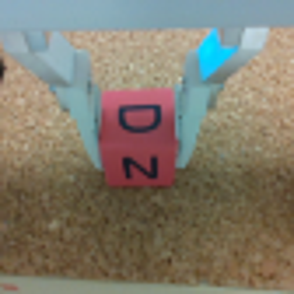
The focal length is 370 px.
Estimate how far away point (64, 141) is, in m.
0.205
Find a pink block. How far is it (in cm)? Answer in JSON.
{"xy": [141, 141], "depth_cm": 16.4}
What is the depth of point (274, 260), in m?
0.165
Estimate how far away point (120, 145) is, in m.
0.165
